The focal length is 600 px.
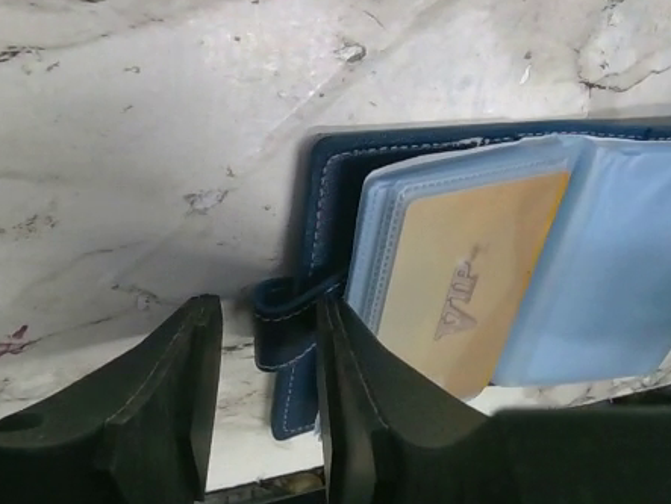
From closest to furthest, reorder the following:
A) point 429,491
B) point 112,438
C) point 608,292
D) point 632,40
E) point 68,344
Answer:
point 429,491 → point 112,438 → point 68,344 → point 632,40 → point 608,292

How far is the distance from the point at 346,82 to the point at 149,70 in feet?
0.14

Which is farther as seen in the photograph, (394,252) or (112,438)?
(394,252)

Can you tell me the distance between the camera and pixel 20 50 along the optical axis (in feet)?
0.32

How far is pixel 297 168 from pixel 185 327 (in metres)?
0.04

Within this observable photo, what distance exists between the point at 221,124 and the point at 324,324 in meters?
0.05

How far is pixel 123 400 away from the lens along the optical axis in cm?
8.2

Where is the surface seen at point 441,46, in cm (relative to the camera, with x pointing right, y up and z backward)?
(2.4, 4.7, -13.5)

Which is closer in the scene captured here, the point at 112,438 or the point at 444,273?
the point at 112,438

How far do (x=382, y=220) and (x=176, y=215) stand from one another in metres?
0.05

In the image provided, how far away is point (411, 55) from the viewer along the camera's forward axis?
133 millimetres

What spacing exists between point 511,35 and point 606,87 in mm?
41

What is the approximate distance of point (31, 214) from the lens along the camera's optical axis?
116 millimetres

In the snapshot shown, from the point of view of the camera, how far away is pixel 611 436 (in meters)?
0.03

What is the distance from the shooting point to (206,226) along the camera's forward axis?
13.6cm

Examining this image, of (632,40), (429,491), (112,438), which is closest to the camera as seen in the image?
(429,491)

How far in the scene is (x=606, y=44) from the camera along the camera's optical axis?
0.16 meters

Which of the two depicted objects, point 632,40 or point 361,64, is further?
point 632,40

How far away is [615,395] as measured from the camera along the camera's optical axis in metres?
0.29

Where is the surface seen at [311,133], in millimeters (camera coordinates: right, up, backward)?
(-6, 27, -133)

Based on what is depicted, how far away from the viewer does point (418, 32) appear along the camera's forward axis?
0.426 feet

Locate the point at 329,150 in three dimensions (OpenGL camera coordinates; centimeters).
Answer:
(-0.2, 2.3, -13.2)
